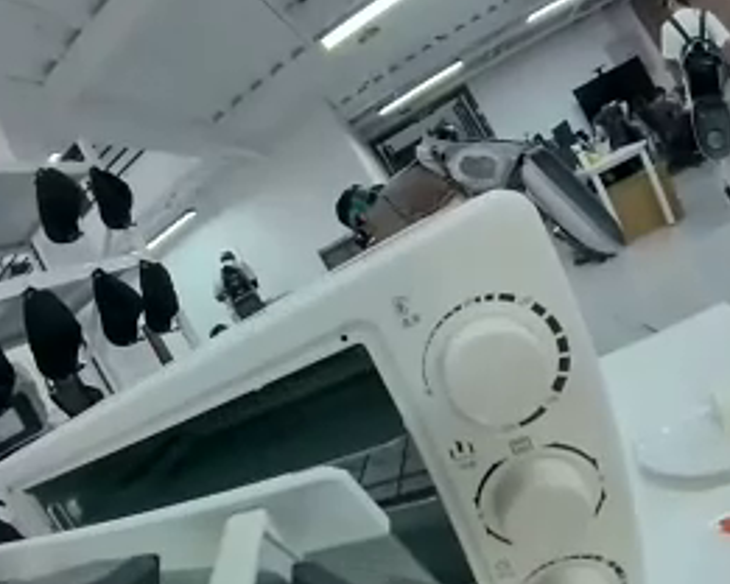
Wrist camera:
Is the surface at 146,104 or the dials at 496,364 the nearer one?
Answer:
The dials at 496,364.
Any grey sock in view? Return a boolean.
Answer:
False
